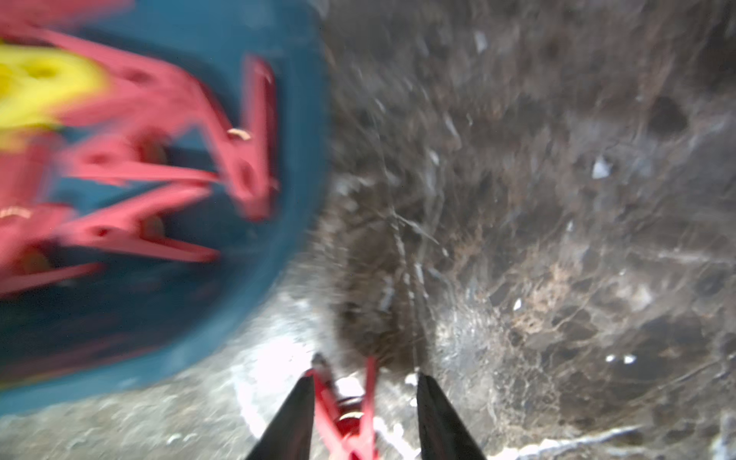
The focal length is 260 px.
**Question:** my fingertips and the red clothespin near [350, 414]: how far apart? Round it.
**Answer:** 0.04 m

